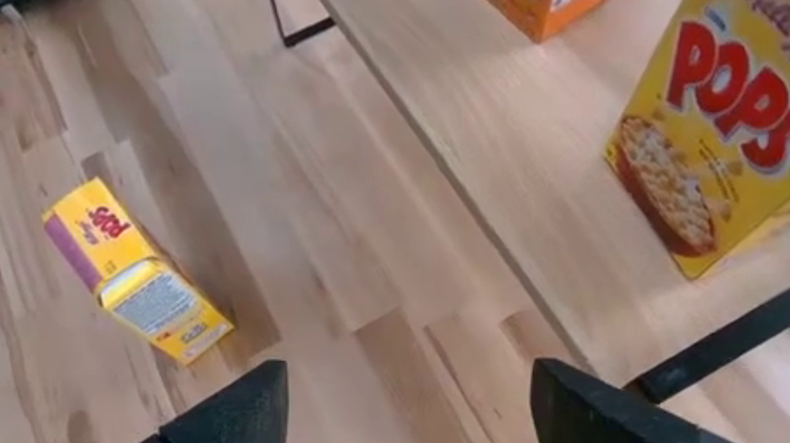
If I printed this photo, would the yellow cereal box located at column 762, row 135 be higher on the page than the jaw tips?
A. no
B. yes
B.
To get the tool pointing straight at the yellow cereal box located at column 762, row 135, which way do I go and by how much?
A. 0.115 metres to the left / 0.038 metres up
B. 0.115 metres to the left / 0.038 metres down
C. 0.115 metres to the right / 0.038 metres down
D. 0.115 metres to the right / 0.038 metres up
D.
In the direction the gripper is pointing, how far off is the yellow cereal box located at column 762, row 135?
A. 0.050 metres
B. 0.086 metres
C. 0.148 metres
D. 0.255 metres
B.
